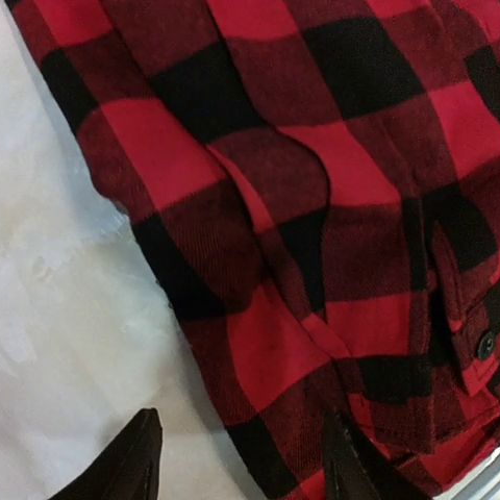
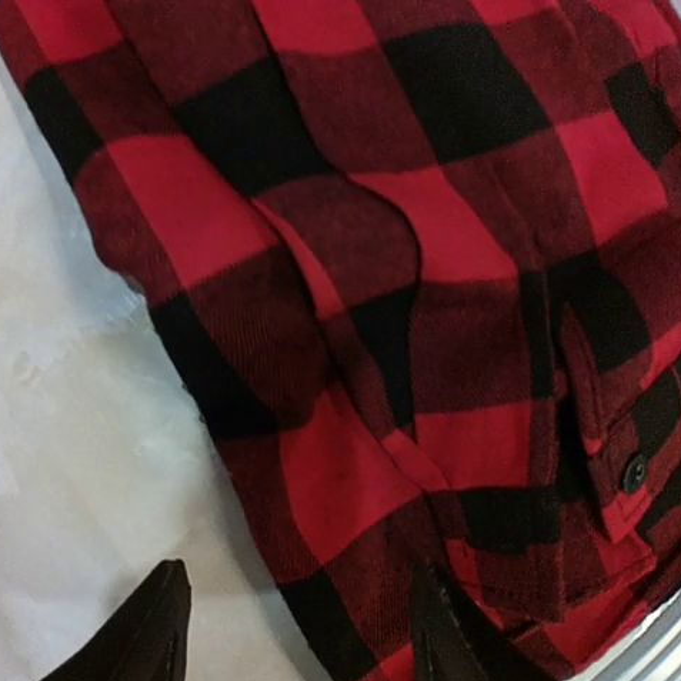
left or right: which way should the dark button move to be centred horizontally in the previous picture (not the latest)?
Left
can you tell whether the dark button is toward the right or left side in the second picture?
Right
